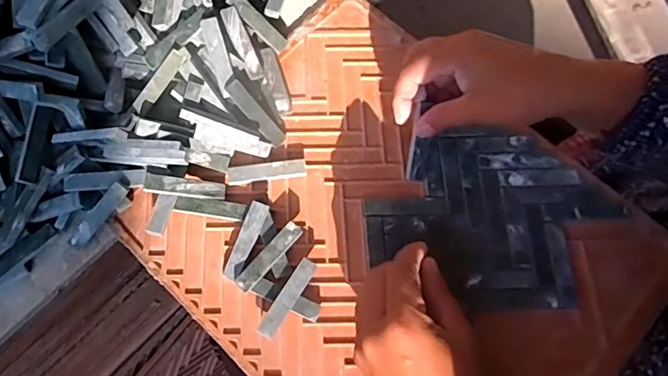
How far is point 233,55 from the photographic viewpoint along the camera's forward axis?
0.397 metres

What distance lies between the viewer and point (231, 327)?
14.59 inches

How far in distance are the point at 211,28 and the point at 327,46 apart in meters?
0.106

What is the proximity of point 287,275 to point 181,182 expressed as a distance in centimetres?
10.6

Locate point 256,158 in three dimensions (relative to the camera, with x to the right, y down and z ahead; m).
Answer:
(-0.063, -0.024, 0.400)

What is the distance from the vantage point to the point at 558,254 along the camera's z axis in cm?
40.8

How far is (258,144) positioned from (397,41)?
0.155 meters

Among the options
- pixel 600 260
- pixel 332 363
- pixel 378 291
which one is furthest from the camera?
pixel 600 260

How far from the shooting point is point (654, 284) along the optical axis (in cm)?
41.3

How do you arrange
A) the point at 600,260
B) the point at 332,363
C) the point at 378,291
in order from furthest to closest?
the point at 600,260
the point at 332,363
the point at 378,291

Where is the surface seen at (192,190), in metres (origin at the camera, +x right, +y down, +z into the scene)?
(-0.109, 0.002, 0.376)

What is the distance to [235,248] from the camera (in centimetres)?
37.7

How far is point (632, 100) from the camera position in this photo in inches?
13.33

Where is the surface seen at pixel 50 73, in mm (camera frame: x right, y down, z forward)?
(-203, -82, 338)

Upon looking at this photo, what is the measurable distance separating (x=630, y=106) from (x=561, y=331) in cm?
16.5

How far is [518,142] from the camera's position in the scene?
42.7 cm

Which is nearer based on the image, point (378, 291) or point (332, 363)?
point (378, 291)

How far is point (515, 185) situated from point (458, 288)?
94 mm

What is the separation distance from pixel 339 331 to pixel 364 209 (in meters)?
0.094

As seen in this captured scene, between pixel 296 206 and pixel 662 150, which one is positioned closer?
pixel 662 150

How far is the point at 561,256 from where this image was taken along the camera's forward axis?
1.336 feet

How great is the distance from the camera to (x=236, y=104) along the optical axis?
0.392 meters
